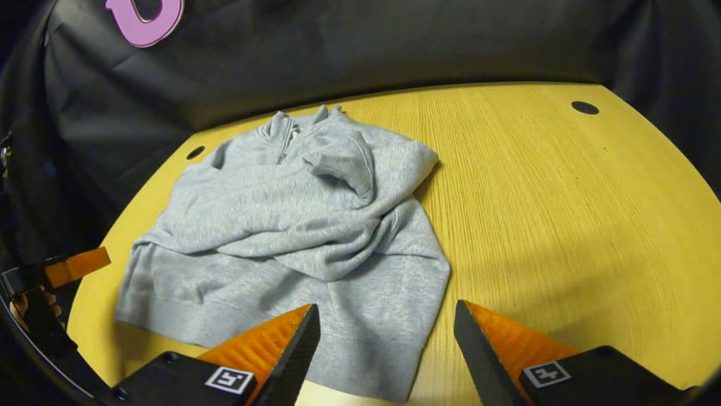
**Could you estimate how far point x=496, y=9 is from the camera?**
About 34.9 cm.

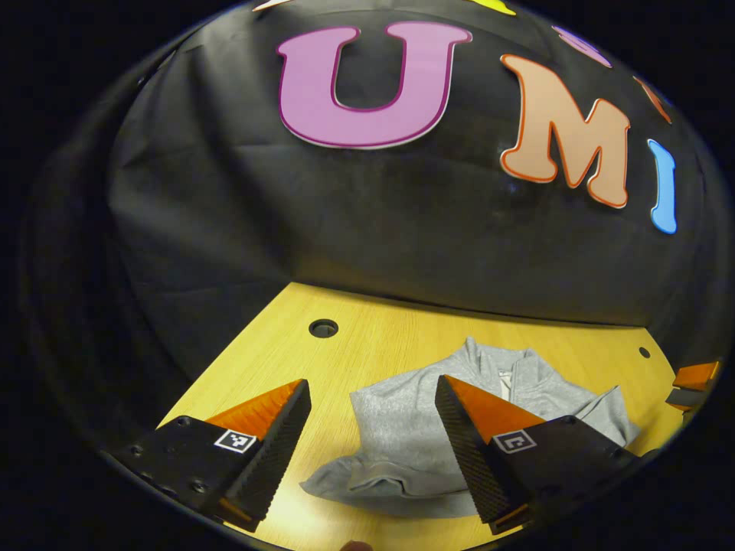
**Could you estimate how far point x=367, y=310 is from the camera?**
About 48.6 cm.

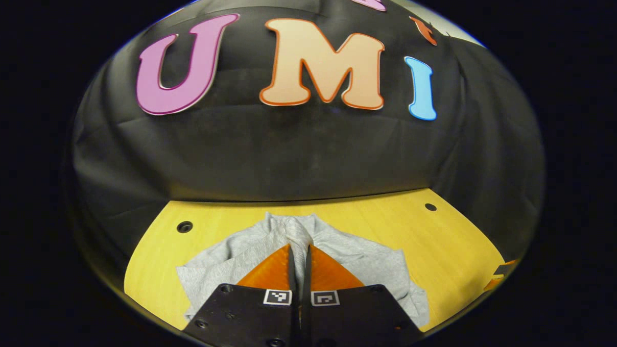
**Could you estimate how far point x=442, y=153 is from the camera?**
About 56.3 cm.

